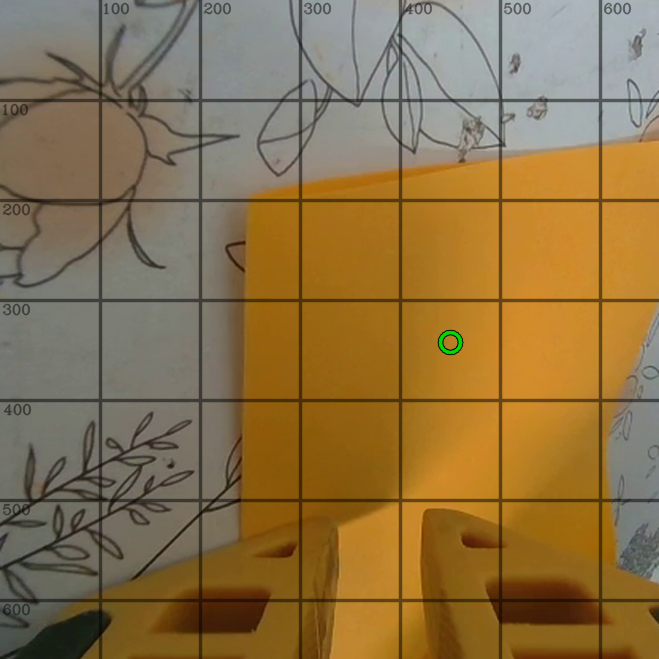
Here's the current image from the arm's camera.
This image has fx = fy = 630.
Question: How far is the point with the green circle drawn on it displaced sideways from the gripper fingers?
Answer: Roughly 1.1 cm right for the point with the green circle drawn on it.

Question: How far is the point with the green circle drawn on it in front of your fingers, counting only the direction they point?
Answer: That'd be 1.3 cm.

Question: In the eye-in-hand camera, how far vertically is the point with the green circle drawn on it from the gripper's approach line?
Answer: Estimate: 2.7 cm up.

